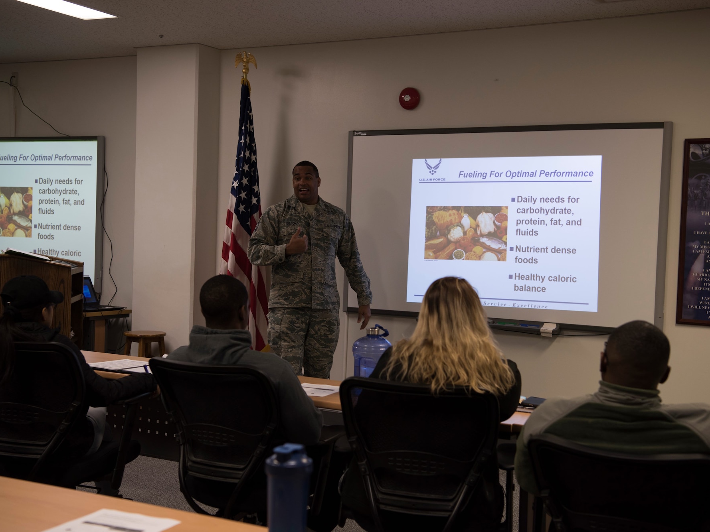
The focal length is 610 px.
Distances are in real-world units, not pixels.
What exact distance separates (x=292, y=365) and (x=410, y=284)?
1.16 metres

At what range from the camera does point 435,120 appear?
14.5 ft

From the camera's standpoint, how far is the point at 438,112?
4.41m

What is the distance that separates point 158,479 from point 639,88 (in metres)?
3.75

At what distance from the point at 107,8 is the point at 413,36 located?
2.14 meters

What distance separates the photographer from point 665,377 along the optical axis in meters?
1.47

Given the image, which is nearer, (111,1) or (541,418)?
(541,418)

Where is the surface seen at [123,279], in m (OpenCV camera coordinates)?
(-2.07, 0.12, 5.50)

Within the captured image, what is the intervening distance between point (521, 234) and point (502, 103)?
92cm

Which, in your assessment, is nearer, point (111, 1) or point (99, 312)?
point (111, 1)

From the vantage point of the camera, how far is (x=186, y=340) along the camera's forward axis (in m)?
4.97

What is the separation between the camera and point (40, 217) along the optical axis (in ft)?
18.5

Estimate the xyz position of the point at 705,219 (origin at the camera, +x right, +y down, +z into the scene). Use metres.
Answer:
(2.16, -0.29, 3.76)

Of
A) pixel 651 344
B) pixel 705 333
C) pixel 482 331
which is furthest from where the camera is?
pixel 705 333

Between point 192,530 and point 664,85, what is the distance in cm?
389

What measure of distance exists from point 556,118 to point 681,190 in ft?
3.00

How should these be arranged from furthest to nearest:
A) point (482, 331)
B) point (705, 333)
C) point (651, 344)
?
point (705, 333) > point (482, 331) > point (651, 344)

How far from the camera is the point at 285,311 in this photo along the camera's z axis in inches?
151

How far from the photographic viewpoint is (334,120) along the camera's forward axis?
471cm

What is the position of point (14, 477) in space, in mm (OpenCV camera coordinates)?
(-1176, 731, 2136)

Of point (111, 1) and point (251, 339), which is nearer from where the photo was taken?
point (251, 339)

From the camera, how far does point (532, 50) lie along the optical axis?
4154 mm

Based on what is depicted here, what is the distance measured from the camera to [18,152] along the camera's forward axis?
569 cm
